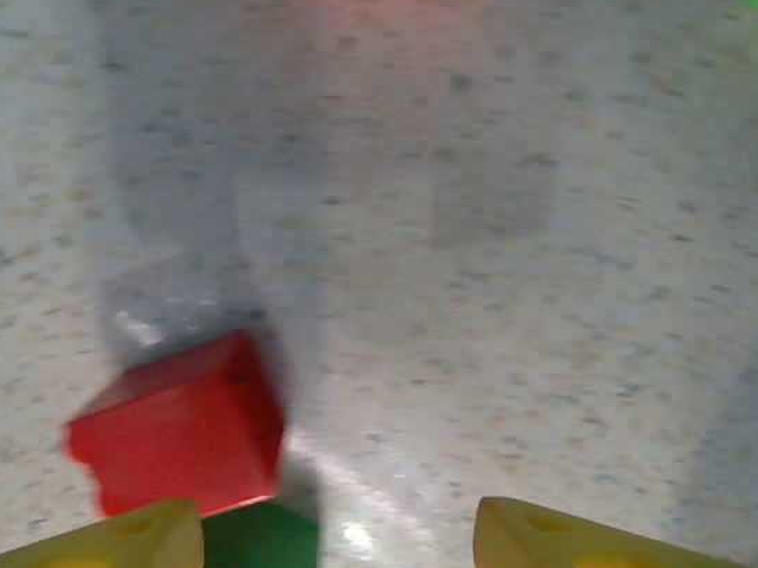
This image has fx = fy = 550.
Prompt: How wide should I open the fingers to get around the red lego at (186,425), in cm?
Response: 4.6 centimetres

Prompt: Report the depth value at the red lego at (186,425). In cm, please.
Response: Looks like 11.7 centimetres.

